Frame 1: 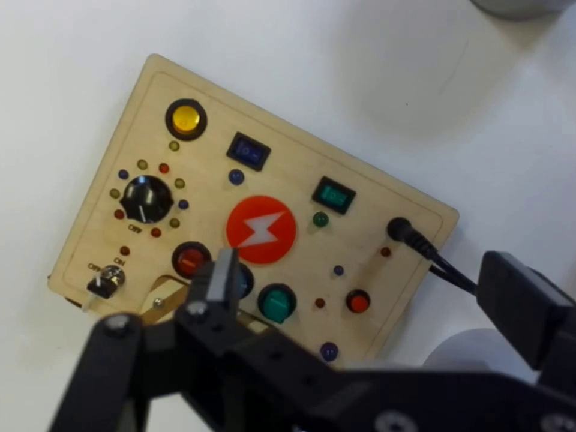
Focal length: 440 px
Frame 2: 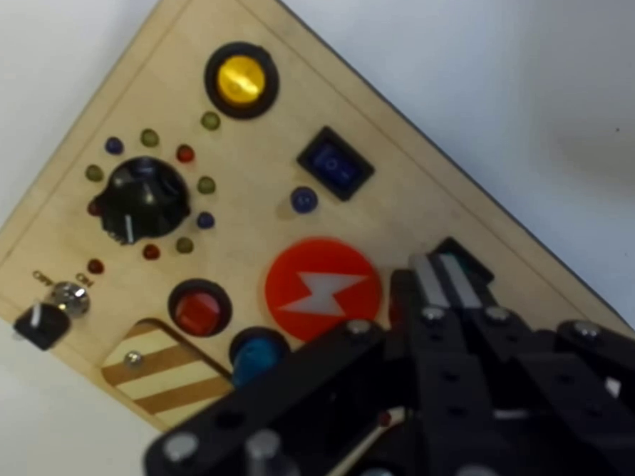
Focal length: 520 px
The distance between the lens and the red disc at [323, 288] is 17.6 cm.
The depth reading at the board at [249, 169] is 16.7 cm.
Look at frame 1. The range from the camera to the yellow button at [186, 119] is 23.7 cm.
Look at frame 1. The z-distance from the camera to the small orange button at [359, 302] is 25.1 cm.
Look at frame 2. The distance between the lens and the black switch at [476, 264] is 16.9 cm.
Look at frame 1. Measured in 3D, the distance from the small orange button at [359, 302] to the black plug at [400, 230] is 4.7 cm.
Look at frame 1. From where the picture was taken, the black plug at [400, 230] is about 24.2 cm away.
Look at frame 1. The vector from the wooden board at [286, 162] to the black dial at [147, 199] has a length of 7.9 cm.
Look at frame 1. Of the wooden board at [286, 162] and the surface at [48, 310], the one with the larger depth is the surface at [48, 310].
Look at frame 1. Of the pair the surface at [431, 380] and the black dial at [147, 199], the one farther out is the black dial at [147, 199].
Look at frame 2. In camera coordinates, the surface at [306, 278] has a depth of 17.6 cm.
